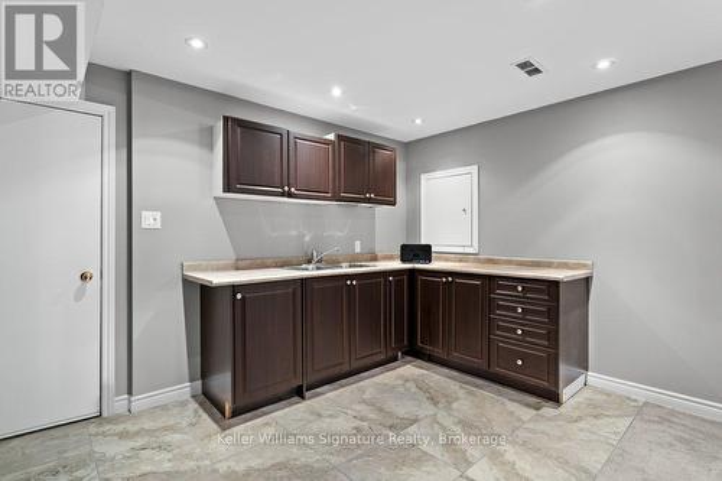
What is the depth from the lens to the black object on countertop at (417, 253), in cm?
387.5
